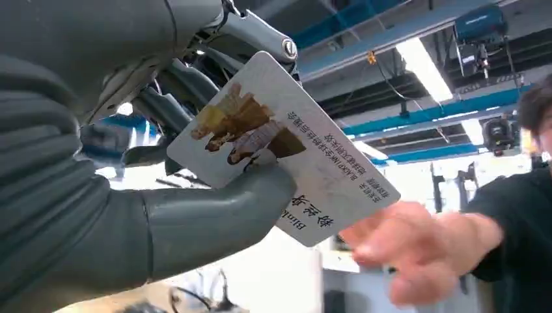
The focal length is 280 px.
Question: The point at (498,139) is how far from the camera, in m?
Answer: 1.716 m.

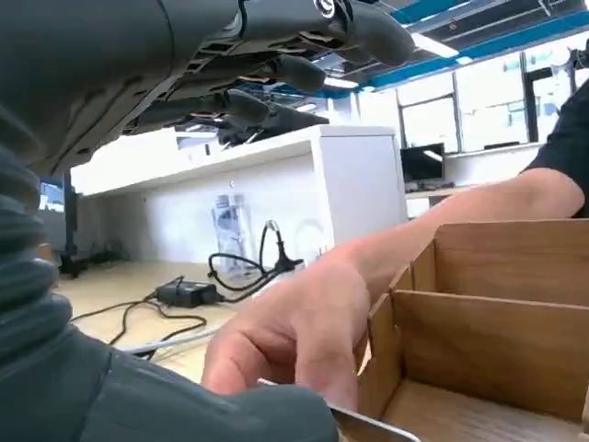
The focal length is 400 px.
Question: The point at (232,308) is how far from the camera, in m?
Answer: 0.611 m.

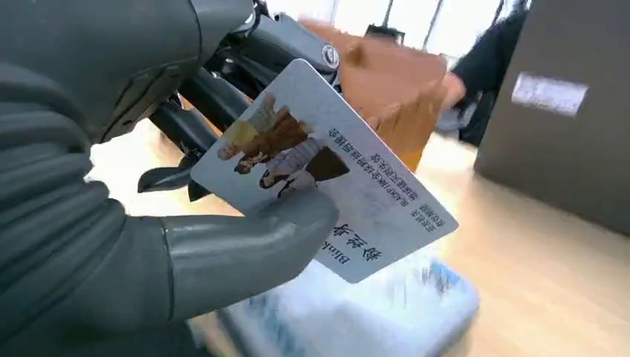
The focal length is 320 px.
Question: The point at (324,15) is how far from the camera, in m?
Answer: 0.683 m.

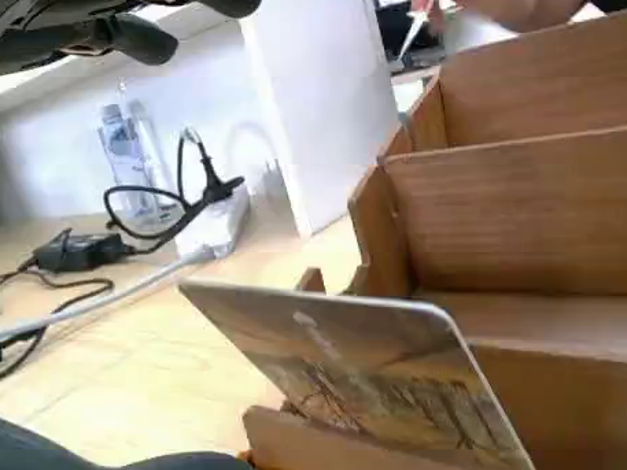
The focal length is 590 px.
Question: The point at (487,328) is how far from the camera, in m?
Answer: 0.191 m.

